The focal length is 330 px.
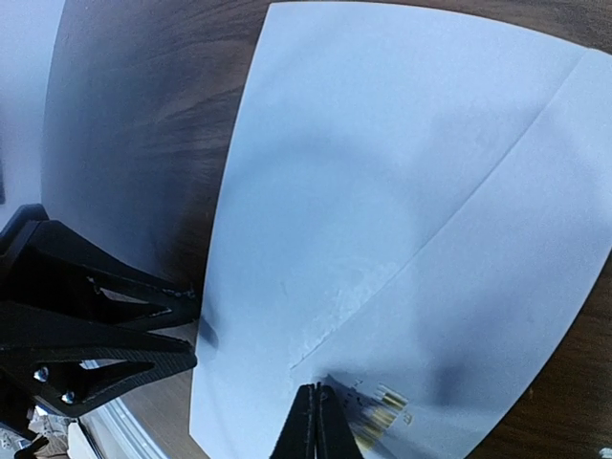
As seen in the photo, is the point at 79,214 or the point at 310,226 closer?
the point at 310,226

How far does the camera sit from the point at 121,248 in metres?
0.18

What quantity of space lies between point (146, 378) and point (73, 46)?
15.96 inches

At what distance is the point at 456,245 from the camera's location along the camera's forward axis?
2.65 inches

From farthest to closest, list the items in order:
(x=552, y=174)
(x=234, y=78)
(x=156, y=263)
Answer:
(x=156, y=263), (x=234, y=78), (x=552, y=174)

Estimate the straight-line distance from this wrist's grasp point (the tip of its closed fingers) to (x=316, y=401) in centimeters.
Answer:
0.8

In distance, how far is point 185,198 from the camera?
0.426ft

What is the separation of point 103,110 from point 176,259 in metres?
0.15

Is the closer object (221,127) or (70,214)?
(221,127)

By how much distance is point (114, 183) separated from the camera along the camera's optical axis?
0.603 ft

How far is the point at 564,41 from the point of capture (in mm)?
46

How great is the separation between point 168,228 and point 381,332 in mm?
107

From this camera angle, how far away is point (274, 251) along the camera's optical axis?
100 mm

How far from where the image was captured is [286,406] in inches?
4.16

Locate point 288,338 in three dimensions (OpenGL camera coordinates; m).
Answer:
(-0.007, -0.036, -0.101)

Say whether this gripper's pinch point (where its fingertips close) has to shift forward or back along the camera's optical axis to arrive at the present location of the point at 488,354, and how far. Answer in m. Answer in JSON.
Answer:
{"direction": "back", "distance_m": 0.028}

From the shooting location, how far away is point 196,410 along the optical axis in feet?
0.49

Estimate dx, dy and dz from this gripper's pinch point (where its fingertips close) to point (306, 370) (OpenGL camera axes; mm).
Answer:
(-3, 9, -5)

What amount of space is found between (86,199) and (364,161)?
0.26 m

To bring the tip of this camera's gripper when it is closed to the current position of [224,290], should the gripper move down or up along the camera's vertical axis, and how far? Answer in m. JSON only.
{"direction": "up", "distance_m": 0.031}

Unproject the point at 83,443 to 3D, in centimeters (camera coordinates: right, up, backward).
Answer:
(-55.2, -52.5, -53.0)

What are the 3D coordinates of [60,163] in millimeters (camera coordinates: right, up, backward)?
(-304, 78, -308)

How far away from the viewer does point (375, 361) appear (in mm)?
82

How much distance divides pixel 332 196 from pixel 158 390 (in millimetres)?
185

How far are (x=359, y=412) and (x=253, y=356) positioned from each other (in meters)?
0.04

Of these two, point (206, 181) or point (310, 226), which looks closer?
point (310, 226)

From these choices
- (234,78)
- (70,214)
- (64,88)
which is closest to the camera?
(234,78)
